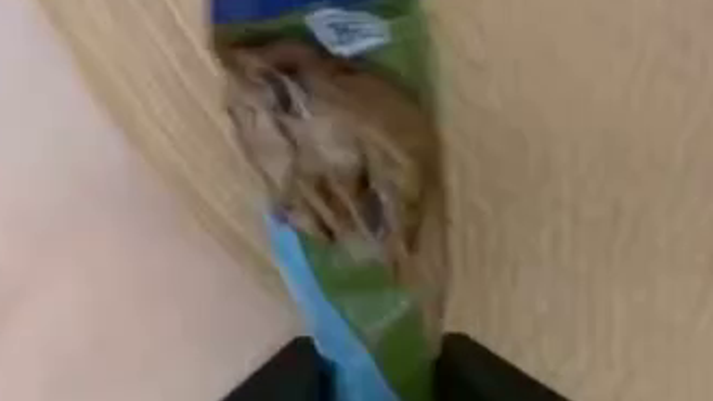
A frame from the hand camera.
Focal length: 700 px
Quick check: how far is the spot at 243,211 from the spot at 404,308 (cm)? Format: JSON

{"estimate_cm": 5}

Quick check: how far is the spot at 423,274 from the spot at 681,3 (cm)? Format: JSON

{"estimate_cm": 7}

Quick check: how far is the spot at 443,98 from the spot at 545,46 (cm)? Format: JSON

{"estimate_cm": 2}

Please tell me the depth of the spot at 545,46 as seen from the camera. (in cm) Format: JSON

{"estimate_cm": 13}

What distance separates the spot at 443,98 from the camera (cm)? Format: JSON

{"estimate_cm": 13}

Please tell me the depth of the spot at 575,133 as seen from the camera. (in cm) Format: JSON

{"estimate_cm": 13}

